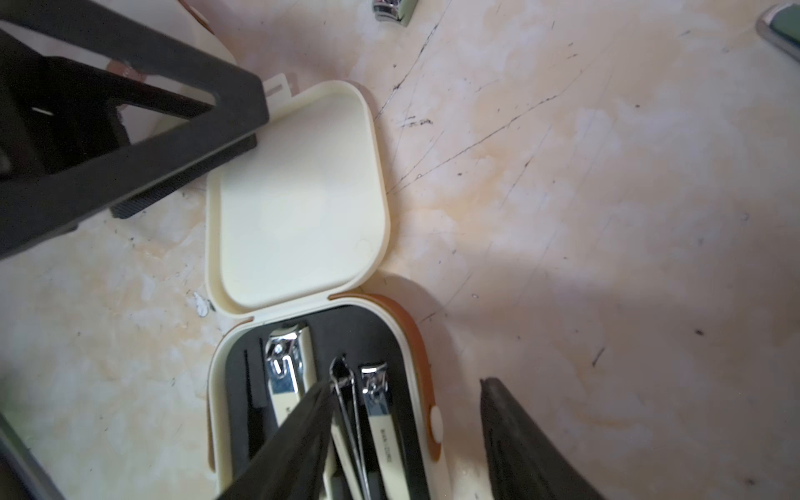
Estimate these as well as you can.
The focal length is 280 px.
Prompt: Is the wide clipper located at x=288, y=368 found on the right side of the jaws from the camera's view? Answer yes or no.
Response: no

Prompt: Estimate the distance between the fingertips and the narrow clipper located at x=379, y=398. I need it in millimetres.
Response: 28

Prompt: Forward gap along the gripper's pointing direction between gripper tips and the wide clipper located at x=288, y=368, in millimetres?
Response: 31

